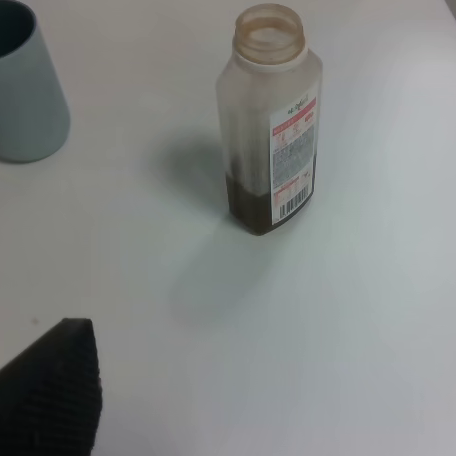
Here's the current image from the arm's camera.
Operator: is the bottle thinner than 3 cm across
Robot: No.
